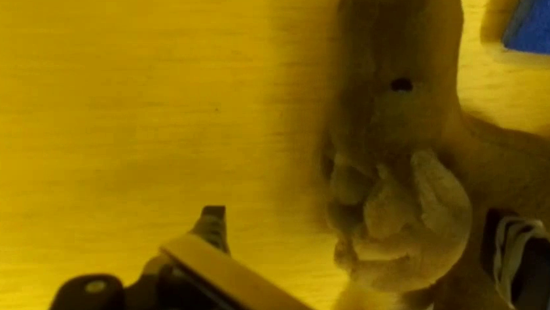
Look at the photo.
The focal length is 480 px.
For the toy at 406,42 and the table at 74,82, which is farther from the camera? the table
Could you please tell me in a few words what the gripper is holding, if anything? Nothing; the jaws are open
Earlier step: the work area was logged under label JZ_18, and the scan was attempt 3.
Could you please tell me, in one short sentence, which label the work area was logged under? The work area was logged under label JZ_18.
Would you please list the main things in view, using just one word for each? Toy, table, gripper
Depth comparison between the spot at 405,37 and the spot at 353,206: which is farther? the spot at 353,206
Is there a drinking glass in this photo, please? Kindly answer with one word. No
